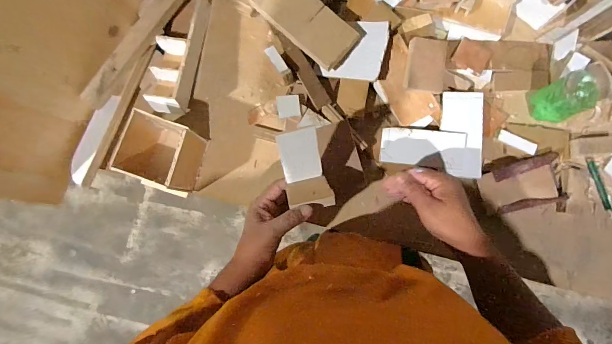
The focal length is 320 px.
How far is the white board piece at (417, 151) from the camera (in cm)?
48.2
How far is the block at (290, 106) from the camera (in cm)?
50.2
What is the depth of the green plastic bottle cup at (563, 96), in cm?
46.6
